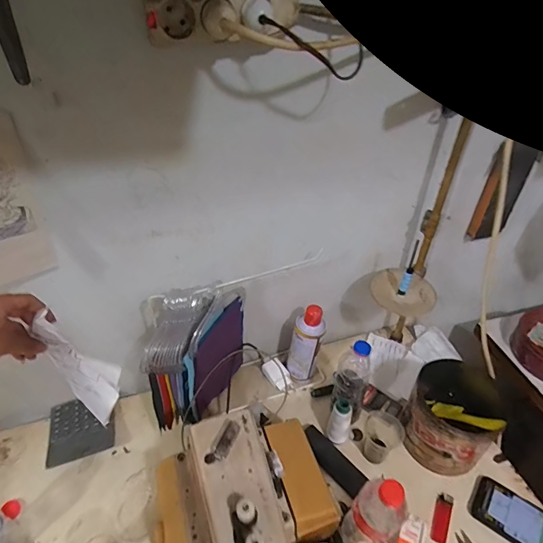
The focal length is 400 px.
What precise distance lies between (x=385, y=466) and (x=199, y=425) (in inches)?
16.93

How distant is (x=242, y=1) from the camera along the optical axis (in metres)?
0.417

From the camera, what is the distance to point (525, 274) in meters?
1.078

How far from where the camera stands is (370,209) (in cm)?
73.8

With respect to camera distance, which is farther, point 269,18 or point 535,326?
point 535,326

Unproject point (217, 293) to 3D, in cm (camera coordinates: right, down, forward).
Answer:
(-9.4, 3.7, 69.4)

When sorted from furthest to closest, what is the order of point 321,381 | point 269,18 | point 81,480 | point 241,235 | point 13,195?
1. point 321,381
2. point 81,480
3. point 241,235
4. point 13,195
5. point 269,18

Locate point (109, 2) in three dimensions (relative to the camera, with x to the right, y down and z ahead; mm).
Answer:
(-189, -314, 461)

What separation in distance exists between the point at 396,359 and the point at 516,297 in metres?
0.416

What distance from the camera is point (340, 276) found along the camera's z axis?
0.848 metres

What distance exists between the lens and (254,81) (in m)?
0.516

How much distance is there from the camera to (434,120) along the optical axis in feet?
2.104

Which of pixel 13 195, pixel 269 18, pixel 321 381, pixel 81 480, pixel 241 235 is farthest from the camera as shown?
pixel 321 381

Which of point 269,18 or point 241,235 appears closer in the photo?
point 269,18

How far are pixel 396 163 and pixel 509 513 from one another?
0.634 metres

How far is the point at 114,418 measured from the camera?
845 mm

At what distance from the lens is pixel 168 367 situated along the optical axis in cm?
66.4

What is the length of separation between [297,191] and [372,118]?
0.510ft

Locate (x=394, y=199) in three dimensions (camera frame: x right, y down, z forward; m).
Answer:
(0.224, -0.132, 0.736)

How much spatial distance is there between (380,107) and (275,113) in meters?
0.162

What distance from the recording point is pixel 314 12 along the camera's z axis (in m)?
0.469

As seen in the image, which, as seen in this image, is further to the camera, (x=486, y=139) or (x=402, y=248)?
(x=402, y=248)

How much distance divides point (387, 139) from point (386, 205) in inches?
5.34
